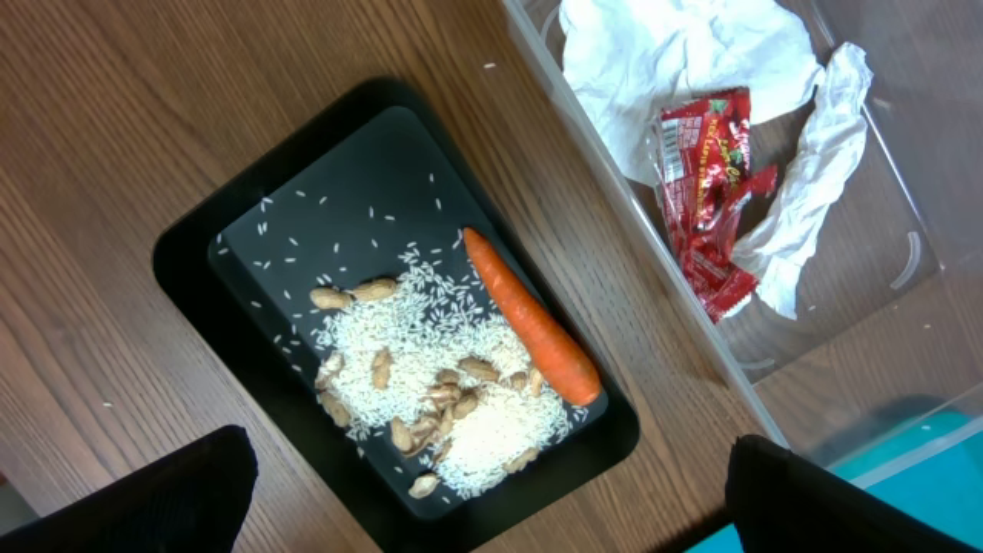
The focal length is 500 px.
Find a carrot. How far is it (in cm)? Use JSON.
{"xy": [561, 360], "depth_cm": 31.3}
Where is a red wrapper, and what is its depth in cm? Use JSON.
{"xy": [711, 185], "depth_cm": 29.4}
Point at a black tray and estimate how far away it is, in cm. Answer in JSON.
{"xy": [360, 160], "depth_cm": 31.2}
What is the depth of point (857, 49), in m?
0.291
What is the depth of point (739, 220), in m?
0.306
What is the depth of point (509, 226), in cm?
32.2
